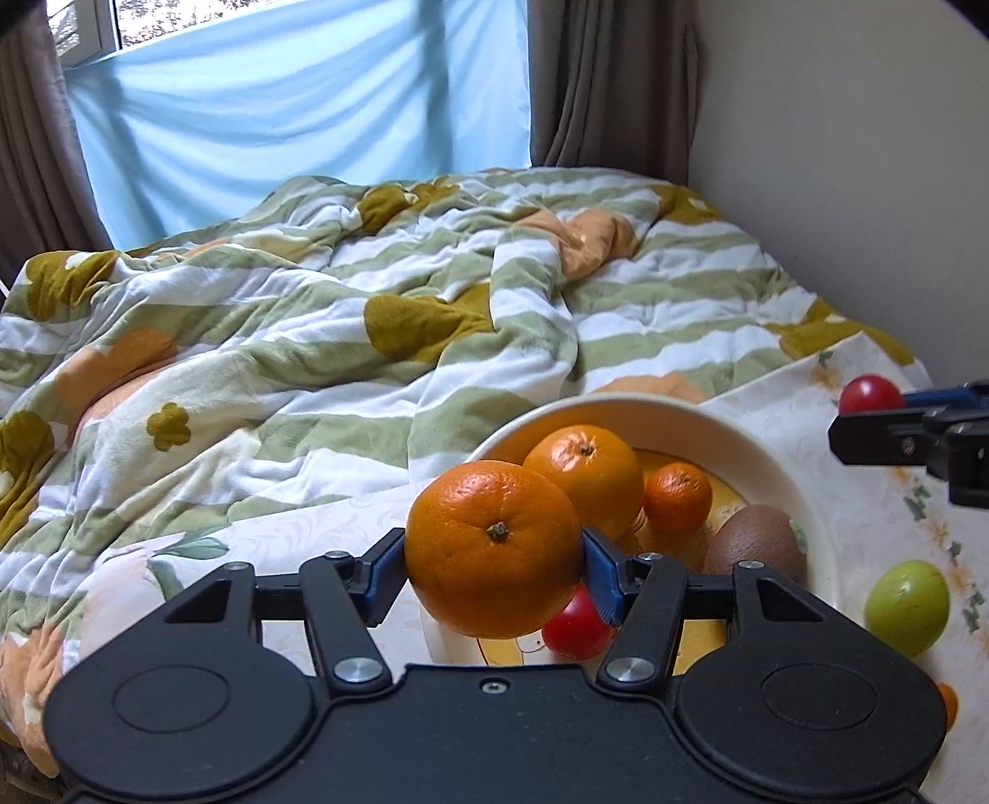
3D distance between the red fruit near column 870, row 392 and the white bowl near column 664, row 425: 123 mm.
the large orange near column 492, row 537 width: 49 mm.
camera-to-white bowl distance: 237 mm.
